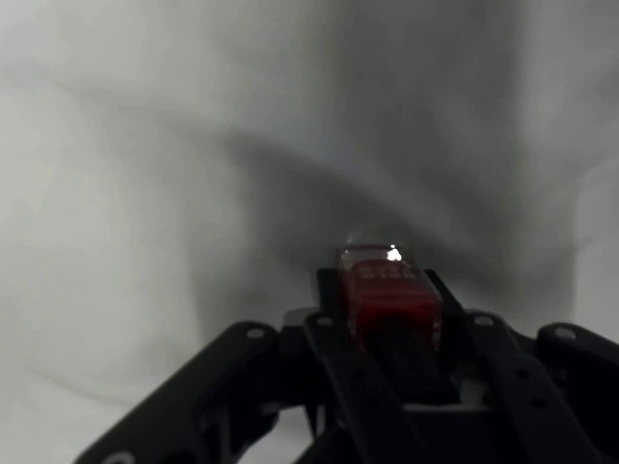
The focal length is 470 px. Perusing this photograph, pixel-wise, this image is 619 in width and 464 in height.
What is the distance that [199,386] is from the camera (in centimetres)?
9.8

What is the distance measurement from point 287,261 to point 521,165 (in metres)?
0.09

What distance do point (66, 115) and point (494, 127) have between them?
14.6cm

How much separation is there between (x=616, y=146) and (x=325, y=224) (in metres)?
0.10

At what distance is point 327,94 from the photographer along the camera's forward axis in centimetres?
15.8

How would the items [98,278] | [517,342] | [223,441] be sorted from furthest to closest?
[98,278] > [517,342] > [223,441]

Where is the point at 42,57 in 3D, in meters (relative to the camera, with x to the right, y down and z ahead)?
(-0.089, -0.058, 0.155)

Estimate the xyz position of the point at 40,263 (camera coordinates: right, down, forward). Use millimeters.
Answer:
(-102, 12, 176)

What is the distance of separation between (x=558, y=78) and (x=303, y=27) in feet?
0.28

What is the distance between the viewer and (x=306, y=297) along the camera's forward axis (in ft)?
0.59

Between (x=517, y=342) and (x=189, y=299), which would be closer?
(x=517, y=342)

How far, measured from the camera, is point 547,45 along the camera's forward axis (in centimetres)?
15.4

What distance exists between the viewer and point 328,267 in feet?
0.58

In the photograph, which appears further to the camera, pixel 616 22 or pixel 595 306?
pixel 595 306

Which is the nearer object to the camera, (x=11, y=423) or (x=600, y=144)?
(x=600, y=144)

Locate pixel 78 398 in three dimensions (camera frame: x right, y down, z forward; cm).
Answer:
(-9.6, 6.9, 19.3)

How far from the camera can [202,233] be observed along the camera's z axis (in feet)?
0.57

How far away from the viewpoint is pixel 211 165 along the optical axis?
0.17 metres

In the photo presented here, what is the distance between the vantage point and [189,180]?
16.7 centimetres

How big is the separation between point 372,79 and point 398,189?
38 mm

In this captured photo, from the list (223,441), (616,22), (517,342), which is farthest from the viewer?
(616,22)

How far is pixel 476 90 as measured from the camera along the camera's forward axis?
0.16 m

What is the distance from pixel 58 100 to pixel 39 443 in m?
0.14
